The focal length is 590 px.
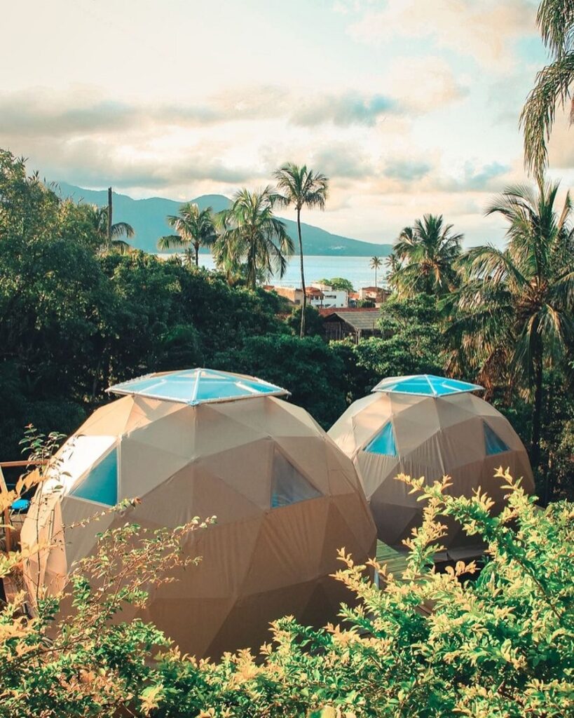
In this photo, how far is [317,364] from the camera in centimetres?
2231

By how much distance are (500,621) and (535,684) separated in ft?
1.75

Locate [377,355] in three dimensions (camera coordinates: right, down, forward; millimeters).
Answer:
(3824, -163, 24891)

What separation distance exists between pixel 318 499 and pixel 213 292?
62.4 feet

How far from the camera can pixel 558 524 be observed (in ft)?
20.0

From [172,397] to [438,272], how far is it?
104ft

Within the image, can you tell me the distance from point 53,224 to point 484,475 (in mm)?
13241

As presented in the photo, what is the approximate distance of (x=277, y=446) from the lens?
32.2 ft

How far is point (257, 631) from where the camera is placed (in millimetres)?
8812

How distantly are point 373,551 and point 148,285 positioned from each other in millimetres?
14102

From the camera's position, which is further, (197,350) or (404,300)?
(404,300)

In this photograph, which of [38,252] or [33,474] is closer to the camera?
[33,474]

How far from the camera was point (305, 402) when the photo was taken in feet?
72.9

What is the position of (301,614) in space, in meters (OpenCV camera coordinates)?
(0.22, 4.01, 9.23)

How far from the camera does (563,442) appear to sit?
885 inches

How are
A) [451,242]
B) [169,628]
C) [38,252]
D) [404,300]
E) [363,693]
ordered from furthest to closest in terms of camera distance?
[451,242], [404,300], [38,252], [169,628], [363,693]

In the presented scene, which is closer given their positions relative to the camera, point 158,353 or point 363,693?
point 363,693

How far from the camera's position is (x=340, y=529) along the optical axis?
9945 millimetres

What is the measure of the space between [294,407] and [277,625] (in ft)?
22.2

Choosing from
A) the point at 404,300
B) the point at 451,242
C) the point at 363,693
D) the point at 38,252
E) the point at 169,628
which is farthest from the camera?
the point at 451,242

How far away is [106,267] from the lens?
77.3 ft

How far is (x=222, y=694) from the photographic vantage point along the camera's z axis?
4137 millimetres

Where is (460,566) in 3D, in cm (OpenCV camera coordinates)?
(144, 173, 489)
